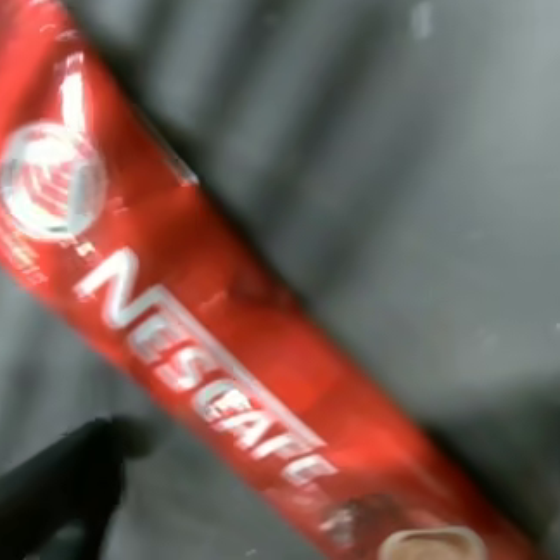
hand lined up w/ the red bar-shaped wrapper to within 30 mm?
Nope.
